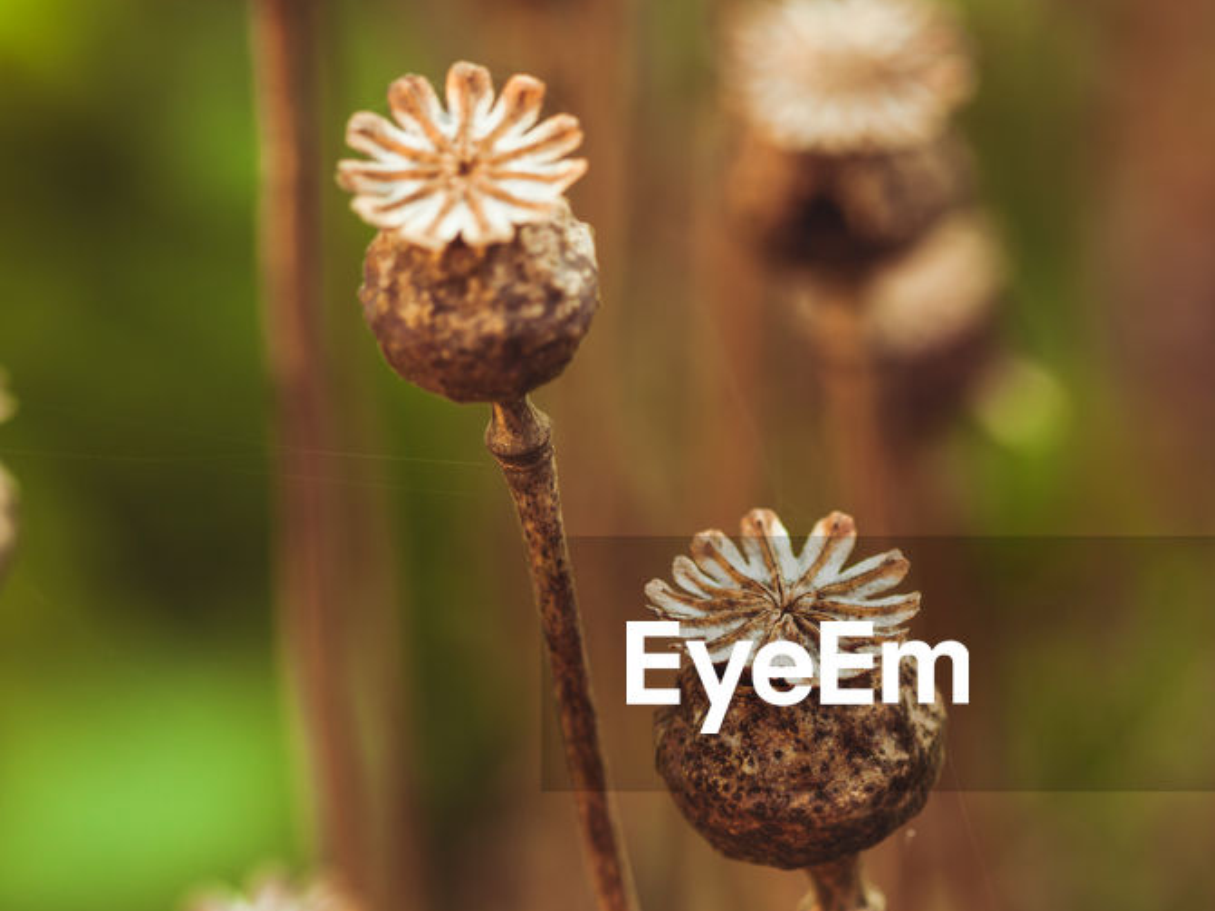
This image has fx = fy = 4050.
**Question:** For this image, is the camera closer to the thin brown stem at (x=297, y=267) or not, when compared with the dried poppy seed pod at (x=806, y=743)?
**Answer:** No.

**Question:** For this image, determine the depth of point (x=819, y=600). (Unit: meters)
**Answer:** 0.310 m.

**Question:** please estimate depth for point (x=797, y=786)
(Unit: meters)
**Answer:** 0.305 m.

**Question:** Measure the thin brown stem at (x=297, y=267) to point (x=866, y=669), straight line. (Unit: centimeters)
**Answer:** 14.5 cm.

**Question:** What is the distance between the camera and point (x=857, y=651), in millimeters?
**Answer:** 309 mm.

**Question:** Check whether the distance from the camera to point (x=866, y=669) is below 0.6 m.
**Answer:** Yes.

